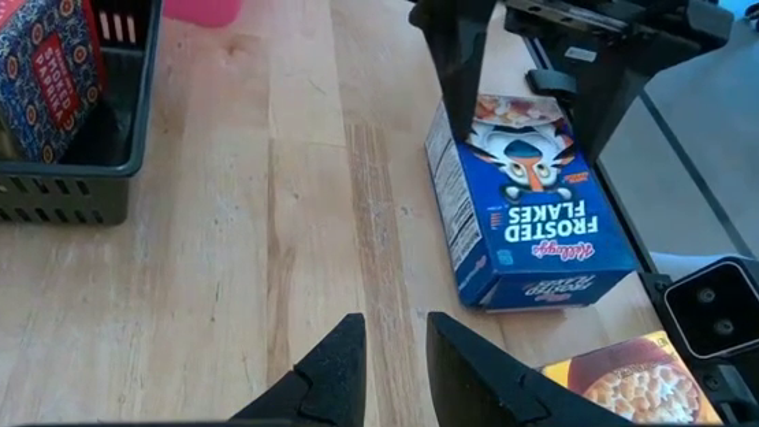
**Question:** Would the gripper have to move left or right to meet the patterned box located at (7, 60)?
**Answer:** left

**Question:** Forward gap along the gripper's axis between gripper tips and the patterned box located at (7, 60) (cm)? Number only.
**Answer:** 7.3

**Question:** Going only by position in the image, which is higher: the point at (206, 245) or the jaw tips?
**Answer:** the point at (206, 245)

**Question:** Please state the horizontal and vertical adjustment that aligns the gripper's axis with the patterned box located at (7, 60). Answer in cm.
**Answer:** 13.4 to the left, 6.6 up

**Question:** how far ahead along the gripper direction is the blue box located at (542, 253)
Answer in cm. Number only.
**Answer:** 9.7

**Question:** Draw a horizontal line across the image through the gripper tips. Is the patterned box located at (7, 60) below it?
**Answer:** no

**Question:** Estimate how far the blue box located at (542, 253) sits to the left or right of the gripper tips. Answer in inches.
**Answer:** 3.1 to the right

